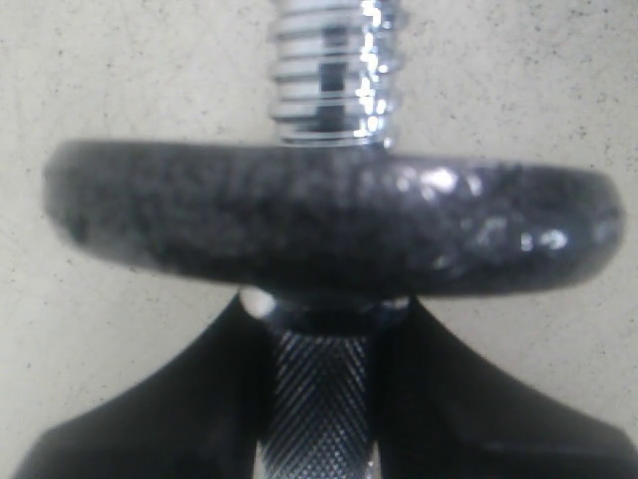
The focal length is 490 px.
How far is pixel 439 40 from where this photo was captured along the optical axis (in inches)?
5.14

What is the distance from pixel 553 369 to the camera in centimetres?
15.2

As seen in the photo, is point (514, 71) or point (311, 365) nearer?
point (311, 365)

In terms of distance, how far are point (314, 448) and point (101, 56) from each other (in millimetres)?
114

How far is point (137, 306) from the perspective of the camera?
15.5 cm

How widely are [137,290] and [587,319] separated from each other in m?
0.137

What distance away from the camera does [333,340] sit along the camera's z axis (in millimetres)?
96

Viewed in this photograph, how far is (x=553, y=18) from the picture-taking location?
128 millimetres

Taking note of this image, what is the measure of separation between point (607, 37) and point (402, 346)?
0.326 feet

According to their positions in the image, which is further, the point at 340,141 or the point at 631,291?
the point at 631,291

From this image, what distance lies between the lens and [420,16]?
12.9 centimetres

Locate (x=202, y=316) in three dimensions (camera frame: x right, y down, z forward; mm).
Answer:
(-36, 32, 155)

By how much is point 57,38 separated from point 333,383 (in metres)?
0.118

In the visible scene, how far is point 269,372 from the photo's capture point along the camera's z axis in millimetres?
101

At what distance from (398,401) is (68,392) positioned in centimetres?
12.4

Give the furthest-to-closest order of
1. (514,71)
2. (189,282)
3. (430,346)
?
1. (189,282)
2. (514,71)
3. (430,346)

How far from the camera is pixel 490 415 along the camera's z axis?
0.067 meters

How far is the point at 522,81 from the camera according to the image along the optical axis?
0.132 meters

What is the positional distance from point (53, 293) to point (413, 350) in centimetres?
11.9

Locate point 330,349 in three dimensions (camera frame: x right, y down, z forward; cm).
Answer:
(0.3, 2.6, 9.6)

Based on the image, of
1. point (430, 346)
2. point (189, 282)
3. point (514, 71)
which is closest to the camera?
point (430, 346)

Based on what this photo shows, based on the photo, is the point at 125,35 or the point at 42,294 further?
the point at 42,294

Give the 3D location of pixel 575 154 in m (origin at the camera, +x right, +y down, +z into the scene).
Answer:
(0.071, -0.017, 0.136)
